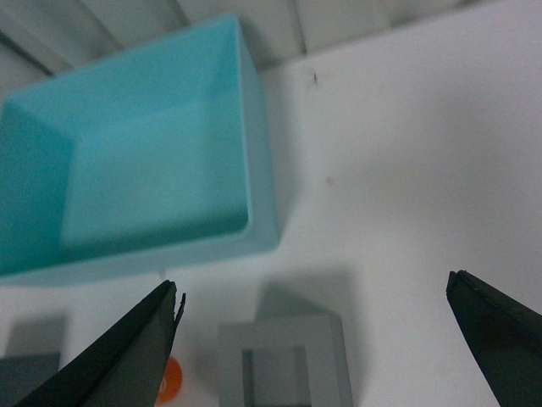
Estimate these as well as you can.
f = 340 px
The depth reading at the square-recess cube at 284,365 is 10 inches.
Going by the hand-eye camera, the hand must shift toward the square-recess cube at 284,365 down.
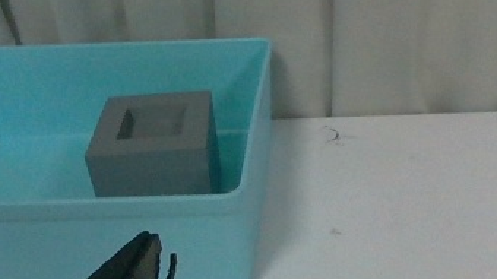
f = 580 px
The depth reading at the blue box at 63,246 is 15 inches.
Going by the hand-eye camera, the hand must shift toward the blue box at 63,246 down.
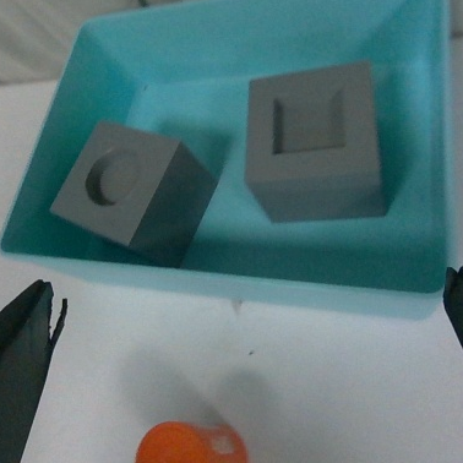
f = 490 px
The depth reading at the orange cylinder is 11 inches.
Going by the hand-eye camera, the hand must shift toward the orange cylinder down.
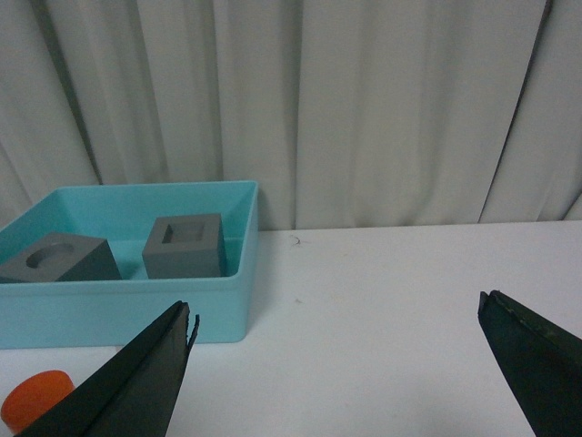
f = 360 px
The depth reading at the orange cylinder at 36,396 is 11 inches.
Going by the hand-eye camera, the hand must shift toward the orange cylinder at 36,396 down.
